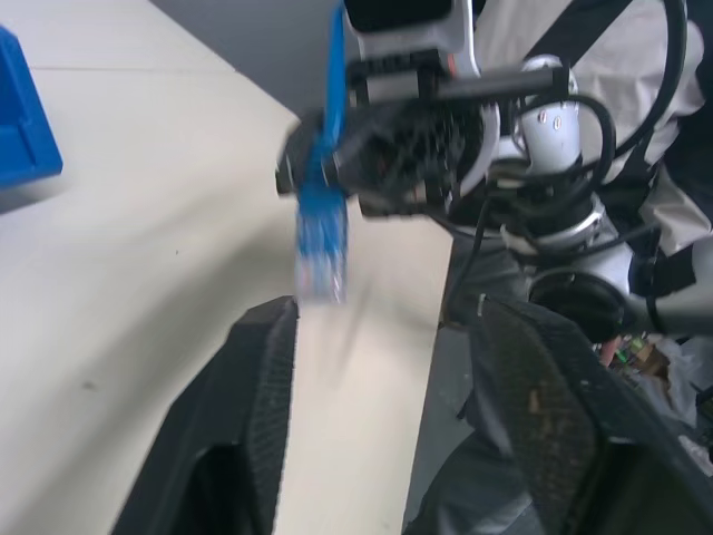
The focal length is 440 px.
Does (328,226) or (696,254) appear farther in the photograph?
(696,254)

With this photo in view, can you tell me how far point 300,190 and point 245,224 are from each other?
0.804ft

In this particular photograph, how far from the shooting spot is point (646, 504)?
0.065 meters

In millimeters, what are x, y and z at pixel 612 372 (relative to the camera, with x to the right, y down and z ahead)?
(40, 17, 70)

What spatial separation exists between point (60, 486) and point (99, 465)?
16 mm

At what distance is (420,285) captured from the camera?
0.490 m

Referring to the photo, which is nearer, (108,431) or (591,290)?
(108,431)

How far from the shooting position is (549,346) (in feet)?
0.243

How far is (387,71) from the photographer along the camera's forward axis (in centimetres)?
16.6

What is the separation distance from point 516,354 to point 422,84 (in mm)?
113

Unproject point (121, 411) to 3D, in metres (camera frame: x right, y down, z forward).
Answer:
(-0.119, 0.075, 0.222)

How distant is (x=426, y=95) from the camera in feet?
0.529

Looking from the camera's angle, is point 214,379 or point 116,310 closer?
point 214,379

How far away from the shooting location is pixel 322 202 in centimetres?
15.9

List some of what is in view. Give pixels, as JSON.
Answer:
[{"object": "plug", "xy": [320, 252]}]

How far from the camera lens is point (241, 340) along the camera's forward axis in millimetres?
78

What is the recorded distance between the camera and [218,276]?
0.326 m

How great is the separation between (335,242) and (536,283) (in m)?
0.235
